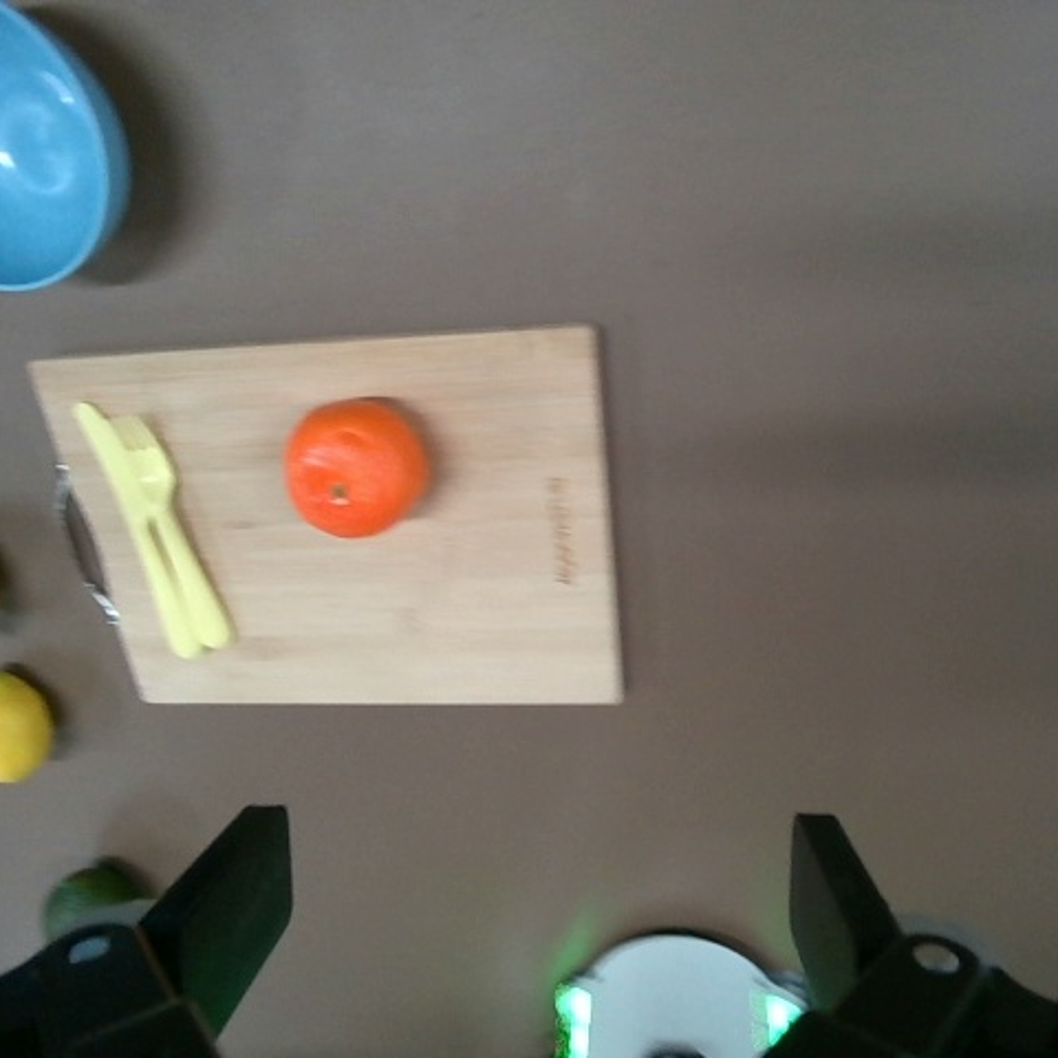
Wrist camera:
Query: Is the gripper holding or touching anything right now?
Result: No, the gripper's jaws are open and nothing is between them.
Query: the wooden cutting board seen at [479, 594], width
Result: 0.328 m.
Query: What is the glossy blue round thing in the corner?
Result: A blue bowl
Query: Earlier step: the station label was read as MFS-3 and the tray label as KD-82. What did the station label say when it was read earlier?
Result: The station label said MFS-3.
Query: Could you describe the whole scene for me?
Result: A light wooden board with a metal handle lies on a plain grey-brown surface, with an orange fruit and pale yellow cutlery on it. A blue bowl is partly visible at the upper left, and a yellow fruit and a dark green item sit along the left side. Dark gripper jaws and a white rounded device with glowing green lights are at the bottom.
